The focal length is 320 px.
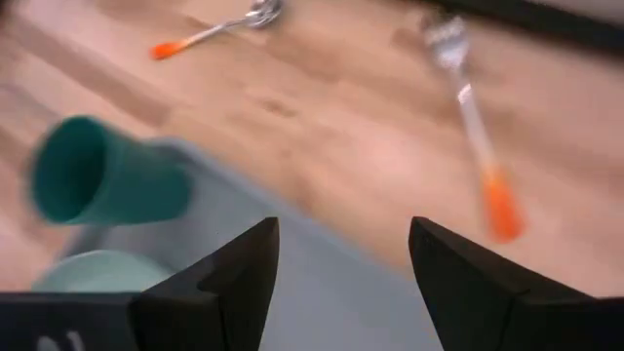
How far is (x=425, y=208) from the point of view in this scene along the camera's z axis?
0.253 meters

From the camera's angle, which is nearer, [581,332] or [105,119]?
[581,332]

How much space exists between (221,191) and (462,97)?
0.755ft

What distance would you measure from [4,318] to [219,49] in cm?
35.8

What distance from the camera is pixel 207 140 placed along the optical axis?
324 mm

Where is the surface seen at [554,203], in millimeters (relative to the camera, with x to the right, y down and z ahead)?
(174, 18, 230)

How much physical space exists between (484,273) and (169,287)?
64 millimetres

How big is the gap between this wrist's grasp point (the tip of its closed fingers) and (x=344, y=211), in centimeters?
16.2

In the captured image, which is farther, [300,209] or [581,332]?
[300,209]

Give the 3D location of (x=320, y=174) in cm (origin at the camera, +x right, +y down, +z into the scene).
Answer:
(0.3, -0.4, 28.3)

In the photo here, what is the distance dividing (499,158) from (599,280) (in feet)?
0.339

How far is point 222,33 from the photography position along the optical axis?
35.1 centimetres

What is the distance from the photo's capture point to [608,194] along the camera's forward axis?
0.222m

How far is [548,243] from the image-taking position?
22.5cm

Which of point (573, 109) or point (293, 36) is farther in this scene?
point (293, 36)

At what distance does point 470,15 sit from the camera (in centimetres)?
27.6

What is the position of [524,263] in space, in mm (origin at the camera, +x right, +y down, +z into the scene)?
(150, 62, 227)

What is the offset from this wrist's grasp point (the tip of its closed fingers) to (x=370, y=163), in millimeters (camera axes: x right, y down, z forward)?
(36, -32, 164)

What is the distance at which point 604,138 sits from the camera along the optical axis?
0.754ft

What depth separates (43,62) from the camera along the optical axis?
0.426 metres

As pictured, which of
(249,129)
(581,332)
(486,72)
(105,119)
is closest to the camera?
(581,332)

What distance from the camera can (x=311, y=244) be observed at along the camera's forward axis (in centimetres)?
26.4

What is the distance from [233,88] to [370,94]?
5.68 inches

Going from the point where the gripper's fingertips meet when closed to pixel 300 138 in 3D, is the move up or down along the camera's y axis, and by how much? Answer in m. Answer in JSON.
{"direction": "up", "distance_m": 0.055}

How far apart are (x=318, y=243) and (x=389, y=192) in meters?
0.072

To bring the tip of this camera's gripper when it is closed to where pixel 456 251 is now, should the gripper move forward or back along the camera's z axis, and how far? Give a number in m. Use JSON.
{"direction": "back", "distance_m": 0.031}

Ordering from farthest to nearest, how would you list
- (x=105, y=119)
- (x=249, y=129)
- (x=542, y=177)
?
1. (x=105, y=119)
2. (x=249, y=129)
3. (x=542, y=177)
